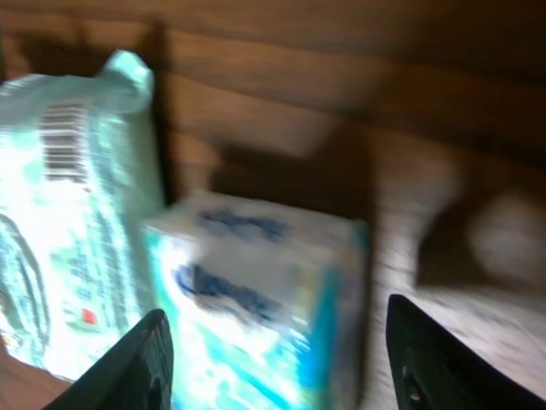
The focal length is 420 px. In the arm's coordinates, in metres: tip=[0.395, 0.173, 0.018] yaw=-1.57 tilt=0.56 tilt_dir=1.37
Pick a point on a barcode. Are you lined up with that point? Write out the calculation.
Barcode: at (63, 122)
Where the gripper would land: (265, 338)
Gap right in the image ≈ -0.066 m
Gap up in the image ≈ 0.043 m
Image right, in the arm's axes = (cos(yaw), sin(yaw)) = (cos(-1.57), sin(-1.57)) = (0.001, -1.000)
Image up, in the arm's axes = (-sin(yaw), cos(yaw)) = (1.000, 0.001)
Move = gap right × image right + gap up × image up = -0.066 × (0.001, -1.000) + 0.043 × (1.000, 0.001) = (0.043, 0.066) m
Target = tip + move = (0.395, 0.173) + (0.043, 0.066) = (0.438, 0.239) m
Distance to move = √(0.043² + 0.066²) = 0.079 m
Lined up (within 0.02 m)? 0.079 ≥ 0.02, so no
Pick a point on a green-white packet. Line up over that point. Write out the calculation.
Green-white packet: at (53, 168)
Where the gripper would land: (265, 338)
Gap right in the image ≈ -0.068 m
Gap up in the image ≈ 0.030 m
Image right, in the arm's axes = (cos(yaw), sin(yaw)) = (cos(-1.57), sin(-1.57)) = (0.001, -1.000)
Image up, in the arm's axes = (-sin(yaw), cos(yaw)) = (1.000, 0.001)
Move = gap right × image right + gap up × image up = -0.068 × (0.001, -1.000) + 0.030 × (1.000, 0.001) = (0.030, 0.068) m
Target = tip + move = (0.395, 0.173) + (0.030, 0.068) = (0.425, 0.241) m
Distance to move = √(0.030² + 0.068²) = 0.074 m
Lined up to begin with (within 0.02 m)? 0.074 ≥ 0.02, so no
